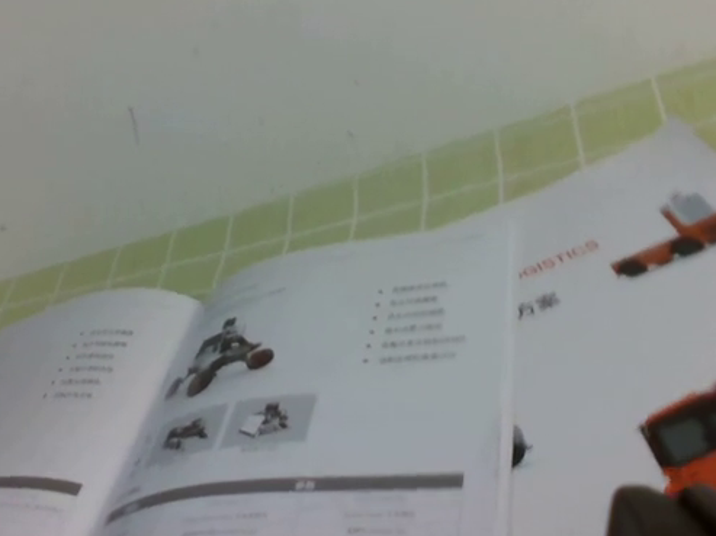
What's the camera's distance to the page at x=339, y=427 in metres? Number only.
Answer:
0.396
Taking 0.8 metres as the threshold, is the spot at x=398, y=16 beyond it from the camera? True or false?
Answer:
false
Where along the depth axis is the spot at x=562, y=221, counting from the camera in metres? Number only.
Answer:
0.447
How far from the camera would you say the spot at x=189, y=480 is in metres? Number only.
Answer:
0.403
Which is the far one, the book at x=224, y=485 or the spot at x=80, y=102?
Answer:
spot at x=80, y=102
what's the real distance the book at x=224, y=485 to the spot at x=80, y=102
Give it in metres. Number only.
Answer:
0.301
